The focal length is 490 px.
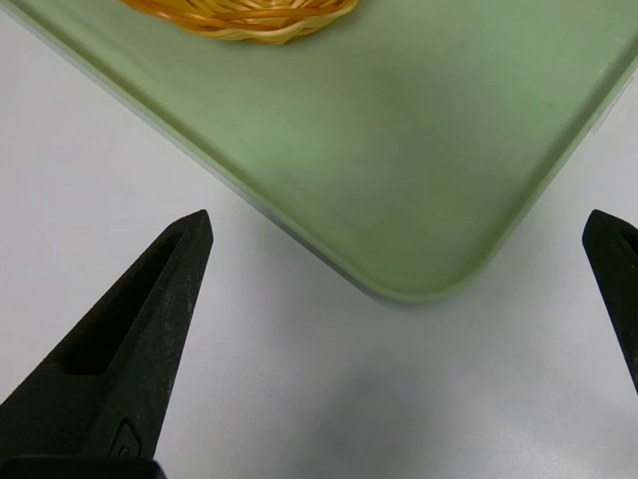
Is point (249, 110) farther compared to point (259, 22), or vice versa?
point (249, 110)

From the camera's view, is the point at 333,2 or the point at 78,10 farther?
the point at 78,10

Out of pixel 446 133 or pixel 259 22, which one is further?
pixel 446 133

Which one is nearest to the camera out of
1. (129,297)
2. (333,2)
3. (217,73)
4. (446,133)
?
(129,297)

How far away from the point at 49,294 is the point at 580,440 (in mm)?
234

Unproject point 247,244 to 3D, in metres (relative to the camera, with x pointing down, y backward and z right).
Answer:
(0.002, -0.216, -0.031)

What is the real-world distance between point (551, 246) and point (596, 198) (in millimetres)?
28

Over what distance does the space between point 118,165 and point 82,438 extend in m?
0.19

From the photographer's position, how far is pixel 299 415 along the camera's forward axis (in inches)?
7.91

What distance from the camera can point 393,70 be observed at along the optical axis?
0.22 m

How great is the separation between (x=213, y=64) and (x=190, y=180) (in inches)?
2.18

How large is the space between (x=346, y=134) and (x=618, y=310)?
0.469ft

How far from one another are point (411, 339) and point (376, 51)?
0.13 m

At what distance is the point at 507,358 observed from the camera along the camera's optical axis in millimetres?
191

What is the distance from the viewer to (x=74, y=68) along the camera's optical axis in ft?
0.80

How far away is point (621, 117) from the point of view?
19.9cm

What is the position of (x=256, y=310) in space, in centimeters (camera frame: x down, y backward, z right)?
(3.0, -21.1, -2.6)

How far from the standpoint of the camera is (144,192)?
0.747 feet

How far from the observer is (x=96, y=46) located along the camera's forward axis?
0.795 ft

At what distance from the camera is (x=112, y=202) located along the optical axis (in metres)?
0.23

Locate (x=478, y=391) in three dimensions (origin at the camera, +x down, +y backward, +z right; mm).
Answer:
(61, -191, 64)

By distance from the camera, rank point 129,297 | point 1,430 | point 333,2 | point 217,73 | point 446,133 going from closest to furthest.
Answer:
1. point 1,430
2. point 129,297
3. point 333,2
4. point 446,133
5. point 217,73

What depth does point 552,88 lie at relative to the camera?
0.20m
